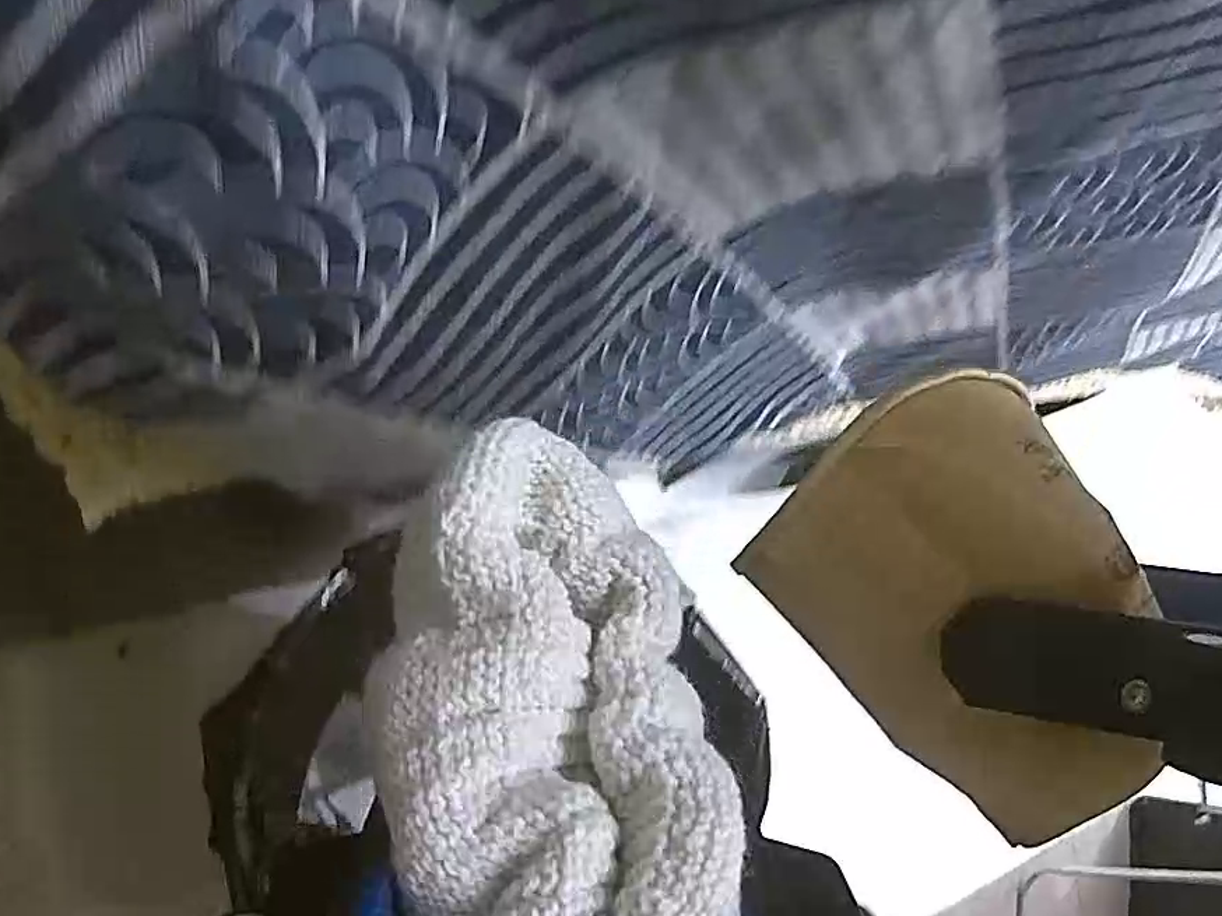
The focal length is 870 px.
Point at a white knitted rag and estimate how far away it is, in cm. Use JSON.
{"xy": [551, 781], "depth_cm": 9.3}
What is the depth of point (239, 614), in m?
0.826
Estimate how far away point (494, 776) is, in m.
0.092
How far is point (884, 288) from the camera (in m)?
0.248
